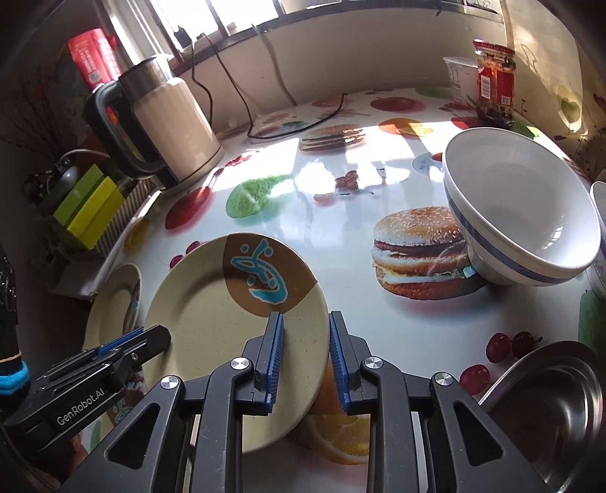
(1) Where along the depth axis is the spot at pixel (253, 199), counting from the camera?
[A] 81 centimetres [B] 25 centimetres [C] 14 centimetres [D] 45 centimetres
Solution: B
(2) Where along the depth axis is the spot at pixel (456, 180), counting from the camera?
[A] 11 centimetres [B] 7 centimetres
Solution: A
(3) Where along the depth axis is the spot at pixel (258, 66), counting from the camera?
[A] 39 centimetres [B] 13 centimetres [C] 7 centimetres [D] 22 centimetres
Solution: A
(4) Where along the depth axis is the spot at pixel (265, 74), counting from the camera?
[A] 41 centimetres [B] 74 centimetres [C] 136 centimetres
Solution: A
